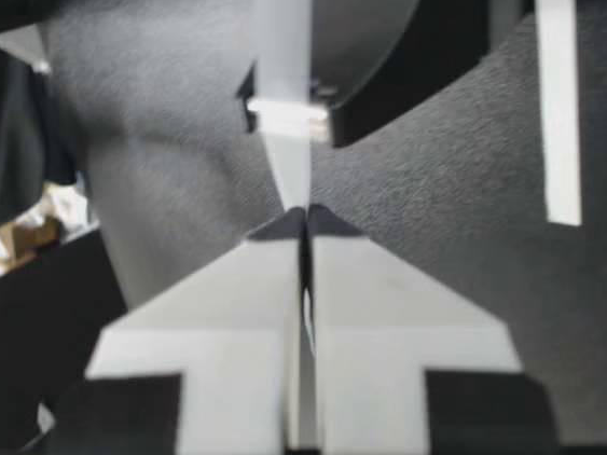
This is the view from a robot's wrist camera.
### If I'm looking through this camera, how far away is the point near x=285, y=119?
145 mm

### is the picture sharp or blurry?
fairly blurry

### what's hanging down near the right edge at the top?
a thin white strip

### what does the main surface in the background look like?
plain dark grey, slightly speckled

